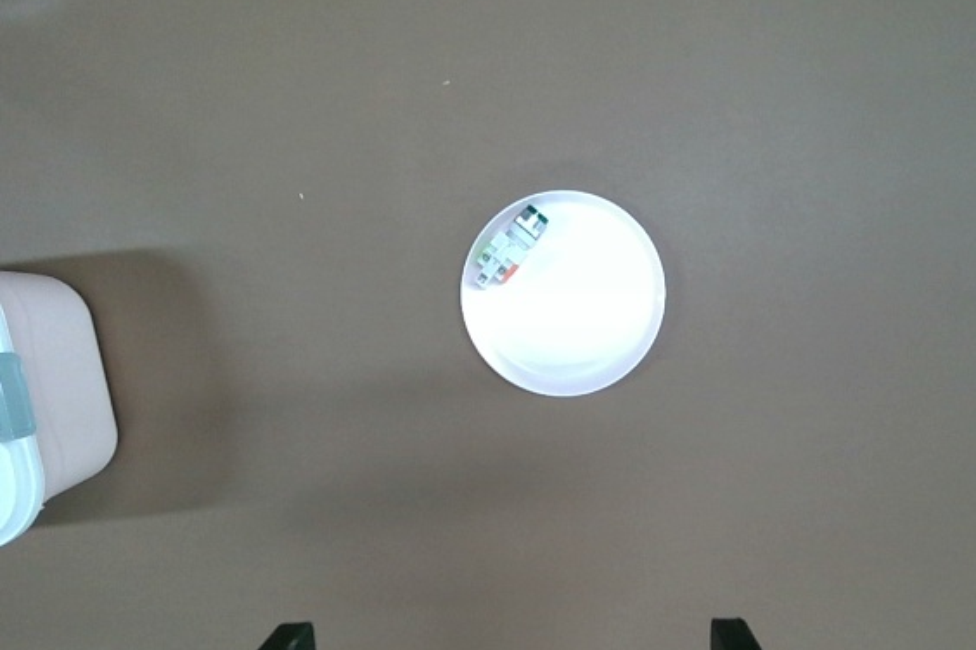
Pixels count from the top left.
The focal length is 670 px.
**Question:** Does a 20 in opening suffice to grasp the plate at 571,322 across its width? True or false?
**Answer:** true

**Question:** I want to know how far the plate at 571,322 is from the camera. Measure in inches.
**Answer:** 24.5 in

